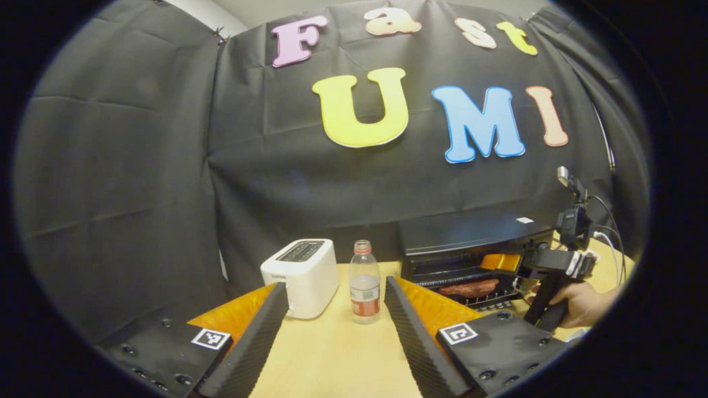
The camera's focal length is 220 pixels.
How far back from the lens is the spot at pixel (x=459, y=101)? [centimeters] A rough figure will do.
67 cm.
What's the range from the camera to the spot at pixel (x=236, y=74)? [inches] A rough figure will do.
31 in.
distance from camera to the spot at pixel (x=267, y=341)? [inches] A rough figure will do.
3 in.
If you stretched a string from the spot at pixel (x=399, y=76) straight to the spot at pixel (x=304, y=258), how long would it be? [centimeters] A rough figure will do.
78 cm.
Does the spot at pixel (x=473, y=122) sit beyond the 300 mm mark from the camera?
Yep.
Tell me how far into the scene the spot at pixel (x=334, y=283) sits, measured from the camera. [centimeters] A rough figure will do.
58 cm.
